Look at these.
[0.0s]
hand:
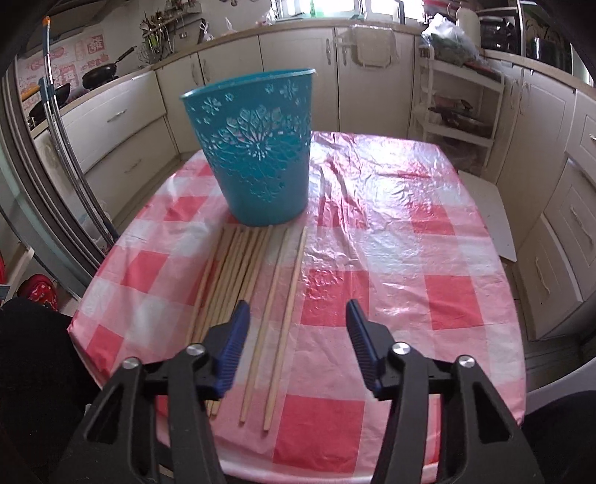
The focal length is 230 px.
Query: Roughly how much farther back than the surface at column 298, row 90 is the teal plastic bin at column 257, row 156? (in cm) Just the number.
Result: 3.1
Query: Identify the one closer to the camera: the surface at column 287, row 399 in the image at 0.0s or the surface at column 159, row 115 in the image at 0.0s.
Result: surface at column 287, row 399 in the image at 0.0s
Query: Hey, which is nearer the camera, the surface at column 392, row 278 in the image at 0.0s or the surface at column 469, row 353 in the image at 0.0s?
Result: surface at column 469, row 353 in the image at 0.0s
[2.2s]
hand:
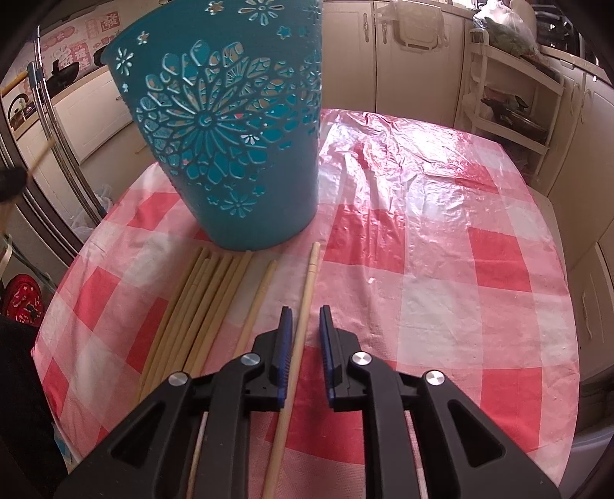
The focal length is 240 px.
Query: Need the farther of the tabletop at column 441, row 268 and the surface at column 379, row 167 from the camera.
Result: surface at column 379, row 167
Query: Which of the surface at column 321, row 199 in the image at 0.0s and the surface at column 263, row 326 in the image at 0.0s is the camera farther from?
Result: surface at column 321, row 199 in the image at 0.0s
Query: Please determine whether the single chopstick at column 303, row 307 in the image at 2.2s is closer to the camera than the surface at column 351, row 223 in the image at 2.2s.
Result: Yes
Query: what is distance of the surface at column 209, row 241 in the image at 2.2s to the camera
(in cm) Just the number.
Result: 17.7
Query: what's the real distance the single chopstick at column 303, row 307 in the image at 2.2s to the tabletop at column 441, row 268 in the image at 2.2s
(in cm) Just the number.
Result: 9.4
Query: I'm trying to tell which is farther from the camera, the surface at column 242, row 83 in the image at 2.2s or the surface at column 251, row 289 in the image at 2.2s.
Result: surface at column 251, row 289 in the image at 2.2s
